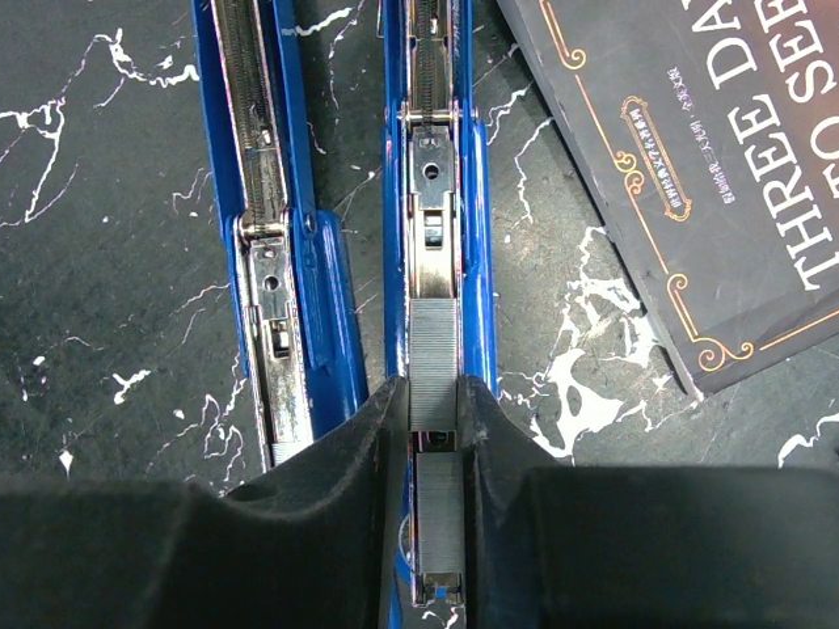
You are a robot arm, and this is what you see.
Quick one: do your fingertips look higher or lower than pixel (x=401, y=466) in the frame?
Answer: higher
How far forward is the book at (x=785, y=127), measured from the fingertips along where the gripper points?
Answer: 0.066 m
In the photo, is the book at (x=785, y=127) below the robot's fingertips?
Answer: no
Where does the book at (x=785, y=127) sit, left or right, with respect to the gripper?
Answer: right
